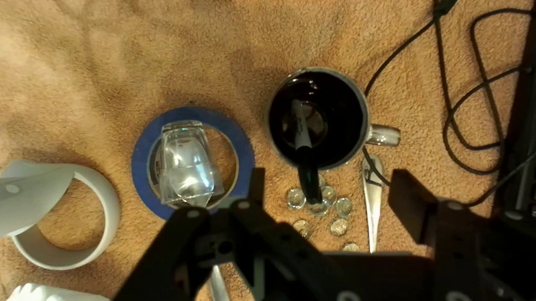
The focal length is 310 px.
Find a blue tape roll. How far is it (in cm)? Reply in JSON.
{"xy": [211, 117], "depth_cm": 27.1}
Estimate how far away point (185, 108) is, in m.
0.272
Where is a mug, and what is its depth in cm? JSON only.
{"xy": [330, 96], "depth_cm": 25.2}
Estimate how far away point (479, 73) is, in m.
0.294
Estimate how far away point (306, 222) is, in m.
0.297
